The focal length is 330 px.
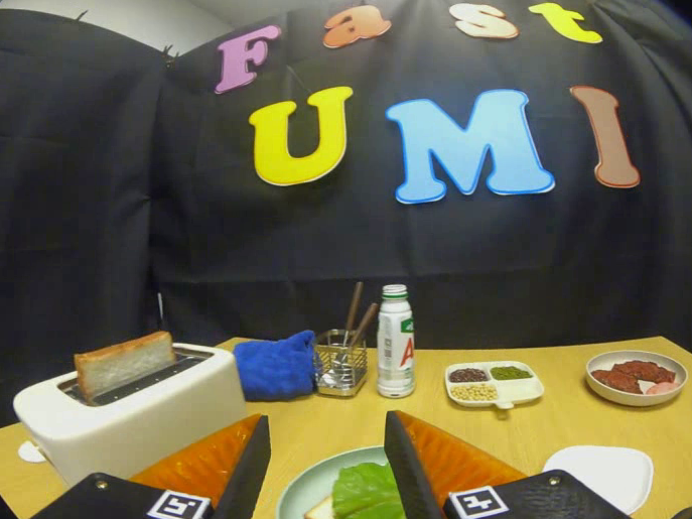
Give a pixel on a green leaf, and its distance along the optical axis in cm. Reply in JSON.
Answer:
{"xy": [370, 504], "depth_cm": 20.6}

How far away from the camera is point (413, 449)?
0.100 meters

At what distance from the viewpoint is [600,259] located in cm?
59.3

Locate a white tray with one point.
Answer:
[602,477]

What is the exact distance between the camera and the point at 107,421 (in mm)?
154

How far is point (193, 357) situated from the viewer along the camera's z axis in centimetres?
30.5

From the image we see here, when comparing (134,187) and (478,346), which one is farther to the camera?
(134,187)

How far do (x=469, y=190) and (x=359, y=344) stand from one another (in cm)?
44.3

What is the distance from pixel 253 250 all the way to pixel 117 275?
533mm

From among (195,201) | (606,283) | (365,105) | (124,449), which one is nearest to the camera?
(124,449)

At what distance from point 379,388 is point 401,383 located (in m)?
0.042

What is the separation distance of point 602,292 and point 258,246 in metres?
0.898

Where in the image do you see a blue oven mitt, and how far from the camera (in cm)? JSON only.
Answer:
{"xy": [276, 365], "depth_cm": 53.0}

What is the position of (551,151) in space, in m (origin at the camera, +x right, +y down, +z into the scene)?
(0.466, -0.292, 0.609)

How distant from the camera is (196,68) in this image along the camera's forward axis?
3.308 feet

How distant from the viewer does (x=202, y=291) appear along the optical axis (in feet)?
3.175

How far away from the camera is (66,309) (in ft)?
2.428

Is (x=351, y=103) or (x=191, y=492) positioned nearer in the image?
(x=191, y=492)

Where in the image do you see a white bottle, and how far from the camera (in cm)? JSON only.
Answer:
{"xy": [395, 341], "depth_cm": 48.8}

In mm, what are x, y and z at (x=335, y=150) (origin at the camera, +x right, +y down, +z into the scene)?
(-23, -320, 804)

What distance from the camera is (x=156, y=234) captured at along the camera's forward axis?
41.23 inches

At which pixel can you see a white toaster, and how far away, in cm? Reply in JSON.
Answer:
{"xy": [129, 410], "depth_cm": 17.3}
